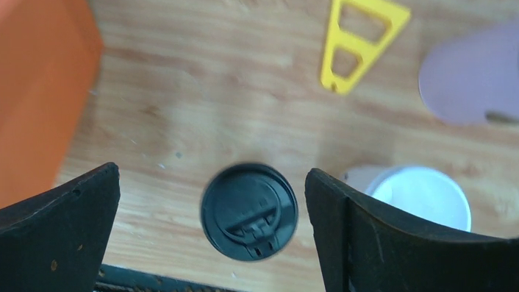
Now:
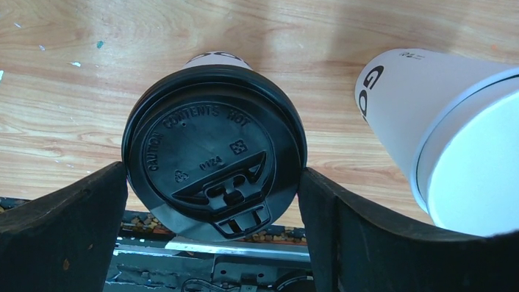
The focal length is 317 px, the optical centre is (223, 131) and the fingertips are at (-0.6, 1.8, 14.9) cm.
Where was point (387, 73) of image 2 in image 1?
[349, 177]
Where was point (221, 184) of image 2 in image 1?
[252, 224]
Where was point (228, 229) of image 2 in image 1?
[254, 253]
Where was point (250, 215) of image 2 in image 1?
[267, 245]
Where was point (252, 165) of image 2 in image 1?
[269, 214]
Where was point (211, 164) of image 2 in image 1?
[247, 211]
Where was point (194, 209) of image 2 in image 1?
[236, 239]
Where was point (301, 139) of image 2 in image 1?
[294, 202]
